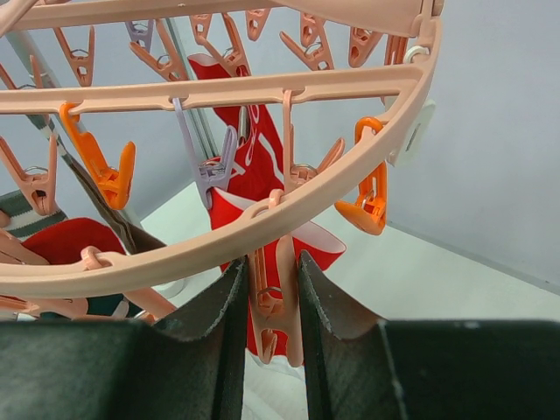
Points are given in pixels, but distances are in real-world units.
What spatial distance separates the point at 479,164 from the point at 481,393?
541mm

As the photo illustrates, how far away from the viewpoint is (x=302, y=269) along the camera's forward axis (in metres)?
0.123

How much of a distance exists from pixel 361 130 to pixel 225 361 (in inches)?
3.63

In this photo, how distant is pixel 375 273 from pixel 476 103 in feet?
0.977

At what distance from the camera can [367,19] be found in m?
0.166

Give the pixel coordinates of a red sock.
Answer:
(263, 175)

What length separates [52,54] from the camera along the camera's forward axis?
1.947 feet

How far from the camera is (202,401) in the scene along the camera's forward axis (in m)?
0.061

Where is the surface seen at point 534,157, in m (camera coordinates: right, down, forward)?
(0.331, -0.070, 0.437)

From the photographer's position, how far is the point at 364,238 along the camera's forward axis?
2.099ft

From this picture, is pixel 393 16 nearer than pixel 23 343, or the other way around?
pixel 23 343

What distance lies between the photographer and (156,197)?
34.18 inches

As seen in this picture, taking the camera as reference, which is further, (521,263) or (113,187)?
(521,263)

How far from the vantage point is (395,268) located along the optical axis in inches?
22.96

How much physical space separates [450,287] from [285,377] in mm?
293

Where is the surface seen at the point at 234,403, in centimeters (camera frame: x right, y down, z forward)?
(-1.1, 5.1, 9.0)

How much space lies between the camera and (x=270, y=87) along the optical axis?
0.451 feet

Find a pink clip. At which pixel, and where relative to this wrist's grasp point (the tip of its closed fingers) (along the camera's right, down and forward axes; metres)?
[277, 307], offset (0.002, 0.019, -0.010)

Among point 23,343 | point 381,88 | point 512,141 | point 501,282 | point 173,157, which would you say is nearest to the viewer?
point 23,343
